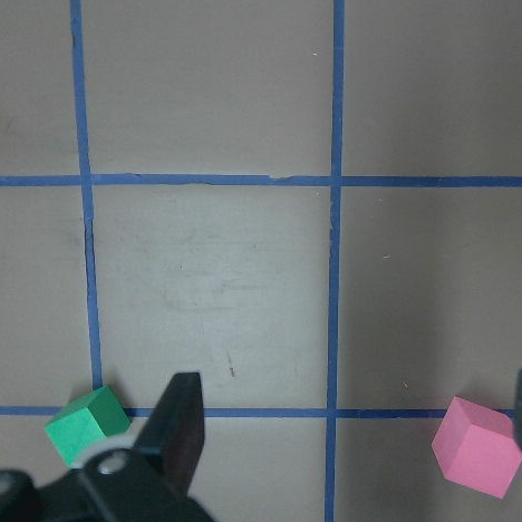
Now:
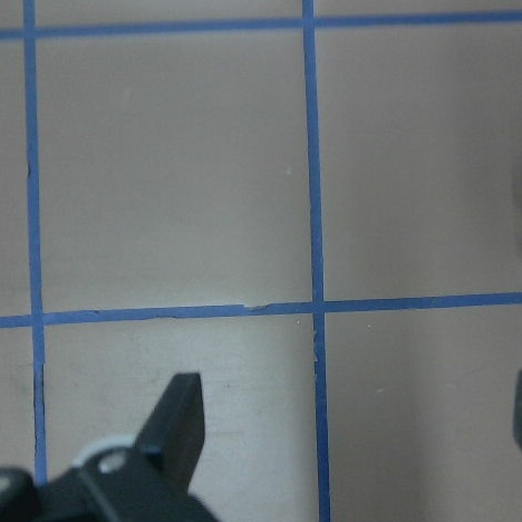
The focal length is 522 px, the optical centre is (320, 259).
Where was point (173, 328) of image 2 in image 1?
[206, 193]
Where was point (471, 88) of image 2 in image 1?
out of view
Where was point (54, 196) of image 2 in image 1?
[98, 66]
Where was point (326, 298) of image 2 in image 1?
[343, 173]
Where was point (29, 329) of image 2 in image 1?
[79, 188]
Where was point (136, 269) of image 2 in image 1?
[174, 138]
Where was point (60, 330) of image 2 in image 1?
[107, 190]
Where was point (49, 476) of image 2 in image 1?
[99, 315]
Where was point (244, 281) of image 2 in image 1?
[271, 154]
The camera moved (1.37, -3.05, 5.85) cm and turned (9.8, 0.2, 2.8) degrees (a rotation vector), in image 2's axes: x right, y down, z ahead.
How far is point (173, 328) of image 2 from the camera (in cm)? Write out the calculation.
In image 1: (206, 193)
Lens distortion: small
Without the rotation = (206, 193) rotated by (-9.8, -0.2, -2.8) degrees = (204, 288)
Parallax in y = 288 - 328 = -40 px
Pixels from centre = 288 - 259 = 29 px
Depth = (focal length * move down - pixels from centre * move ahead) / parallax = (522 * (-3.05) - 29 * 5.85) / (-40) = (-1592.1 - 169.65) / (-40) = -1761.75 / (-40) = 44.0 cm
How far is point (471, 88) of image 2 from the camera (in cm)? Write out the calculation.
In image 1: out of view, so can't triangulate
Estimated depth: about 44.7 cm
